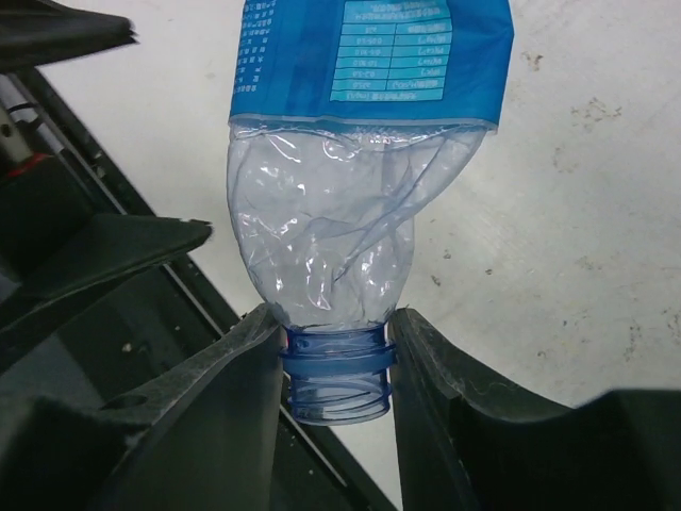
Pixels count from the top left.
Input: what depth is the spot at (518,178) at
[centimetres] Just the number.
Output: 38.8
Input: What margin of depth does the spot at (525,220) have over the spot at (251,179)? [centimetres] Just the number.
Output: 24.7
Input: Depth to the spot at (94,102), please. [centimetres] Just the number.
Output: 50.8
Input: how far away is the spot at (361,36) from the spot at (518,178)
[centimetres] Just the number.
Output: 28.7
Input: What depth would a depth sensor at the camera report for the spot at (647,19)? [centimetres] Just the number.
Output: 37.5
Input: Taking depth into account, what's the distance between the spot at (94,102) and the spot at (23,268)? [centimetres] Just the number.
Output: 36.1
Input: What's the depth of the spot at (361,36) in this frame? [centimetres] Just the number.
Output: 14.0
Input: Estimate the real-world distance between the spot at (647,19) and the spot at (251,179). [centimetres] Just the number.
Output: 40.7
